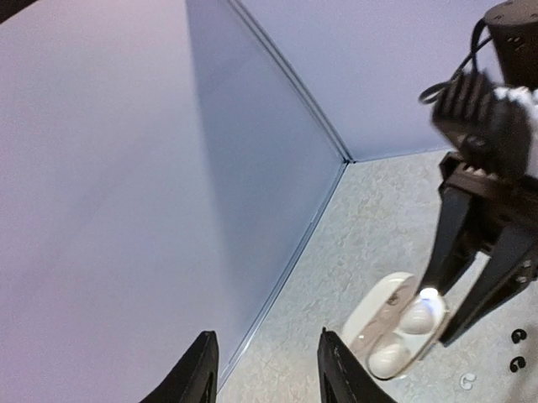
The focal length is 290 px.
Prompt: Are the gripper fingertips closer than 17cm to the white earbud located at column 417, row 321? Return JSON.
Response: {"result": true}

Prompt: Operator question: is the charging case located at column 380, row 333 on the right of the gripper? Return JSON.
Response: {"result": true}

